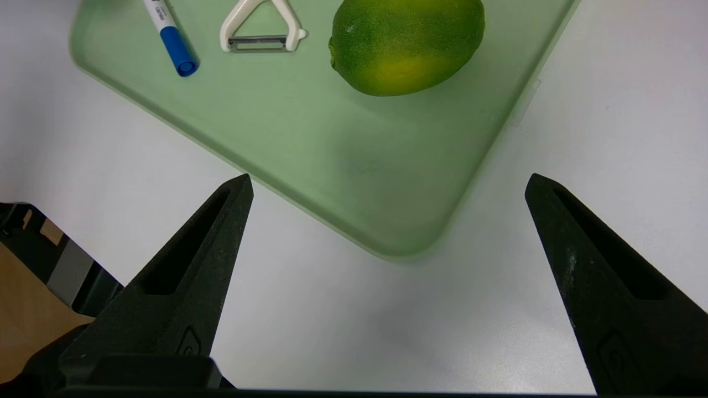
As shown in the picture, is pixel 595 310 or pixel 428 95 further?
pixel 428 95

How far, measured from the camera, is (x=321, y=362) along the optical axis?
244mm

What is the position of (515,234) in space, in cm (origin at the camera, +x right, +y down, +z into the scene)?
(9.3, 2.0, 21.1)

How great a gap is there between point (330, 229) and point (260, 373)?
118 mm

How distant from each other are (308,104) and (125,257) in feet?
0.681

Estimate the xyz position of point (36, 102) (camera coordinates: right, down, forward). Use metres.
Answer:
(-0.319, -0.098, 0.354)

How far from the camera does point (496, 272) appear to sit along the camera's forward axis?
0.213 metres

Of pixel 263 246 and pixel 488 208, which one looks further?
pixel 263 246

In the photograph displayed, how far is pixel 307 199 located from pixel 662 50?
0.738 feet

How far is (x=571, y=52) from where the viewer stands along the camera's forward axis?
20.8 centimetres

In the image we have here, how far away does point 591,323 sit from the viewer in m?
0.082

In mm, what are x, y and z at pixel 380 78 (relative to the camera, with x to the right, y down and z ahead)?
(13, -66, 193)

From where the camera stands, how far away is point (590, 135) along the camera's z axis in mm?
202

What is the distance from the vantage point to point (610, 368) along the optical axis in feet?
0.246

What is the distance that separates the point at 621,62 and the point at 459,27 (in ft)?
0.330

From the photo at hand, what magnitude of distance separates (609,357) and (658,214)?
16.0 centimetres

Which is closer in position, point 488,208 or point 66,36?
point 488,208

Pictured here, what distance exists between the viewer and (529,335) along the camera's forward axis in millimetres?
206

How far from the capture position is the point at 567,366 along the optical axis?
199mm

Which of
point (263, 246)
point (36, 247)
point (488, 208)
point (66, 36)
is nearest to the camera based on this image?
point (488, 208)

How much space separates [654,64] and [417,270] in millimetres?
176

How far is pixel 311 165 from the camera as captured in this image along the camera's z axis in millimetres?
253

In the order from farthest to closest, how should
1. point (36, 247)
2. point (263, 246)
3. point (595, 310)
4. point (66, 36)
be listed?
point (36, 247) → point (66, 36) → point (263, 246) → point (595, 310)
